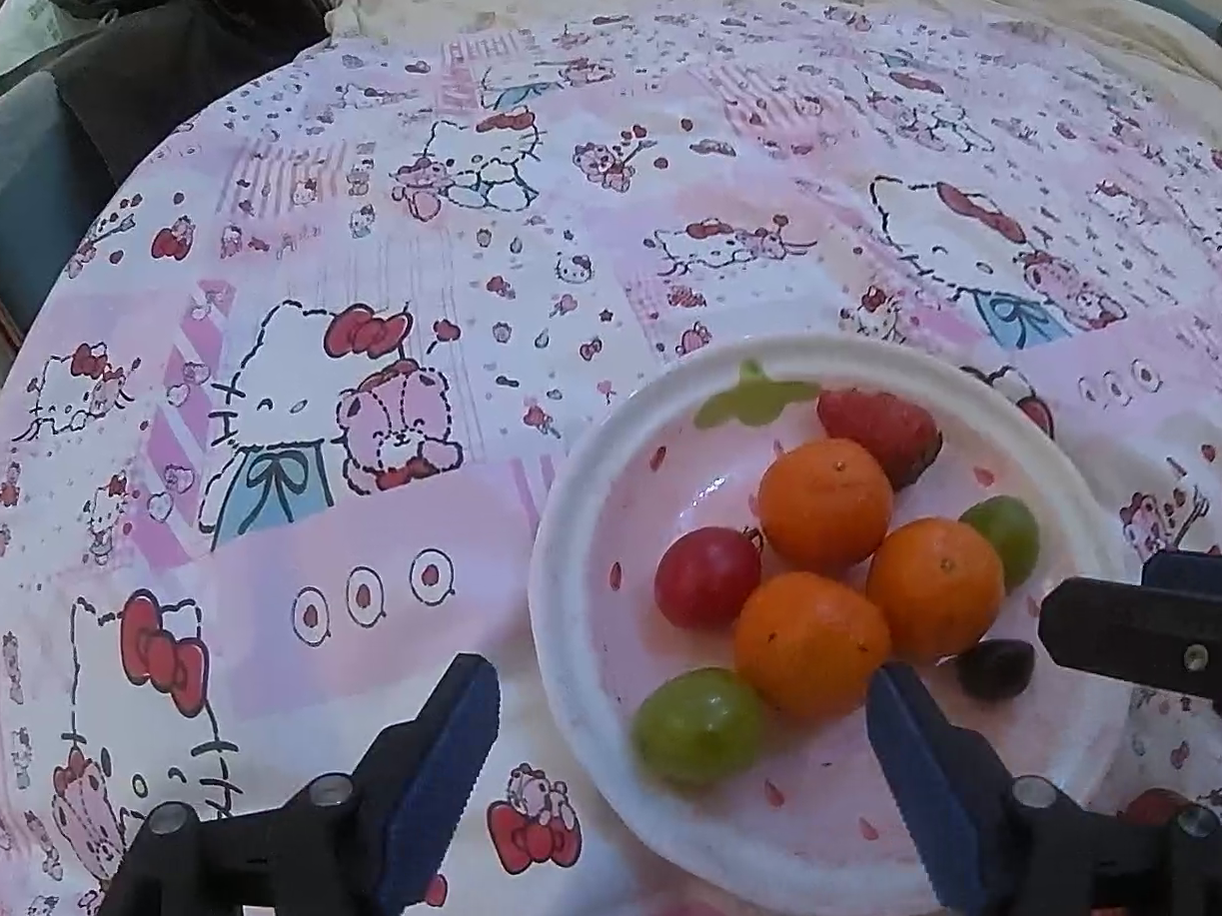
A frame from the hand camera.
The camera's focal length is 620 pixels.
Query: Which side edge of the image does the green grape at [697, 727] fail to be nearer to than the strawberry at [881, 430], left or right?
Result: right
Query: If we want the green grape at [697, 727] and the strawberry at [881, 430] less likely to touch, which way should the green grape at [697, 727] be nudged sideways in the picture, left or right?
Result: left
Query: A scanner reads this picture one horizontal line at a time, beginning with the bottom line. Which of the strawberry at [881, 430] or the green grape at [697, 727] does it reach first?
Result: the green grape
